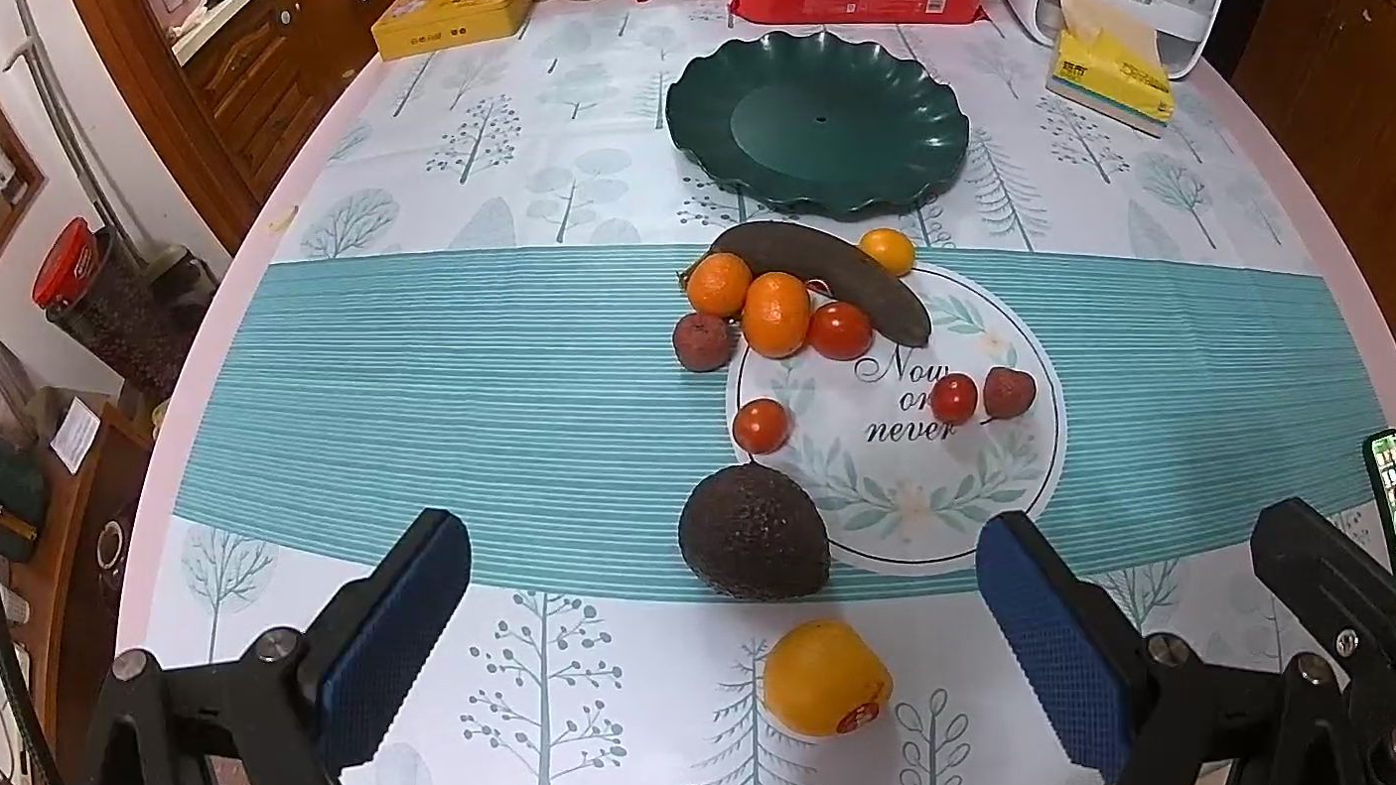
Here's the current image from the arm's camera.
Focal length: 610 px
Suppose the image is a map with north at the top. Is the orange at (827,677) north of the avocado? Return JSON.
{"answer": "no"}

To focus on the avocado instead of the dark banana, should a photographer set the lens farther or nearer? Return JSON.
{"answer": "nearer"}

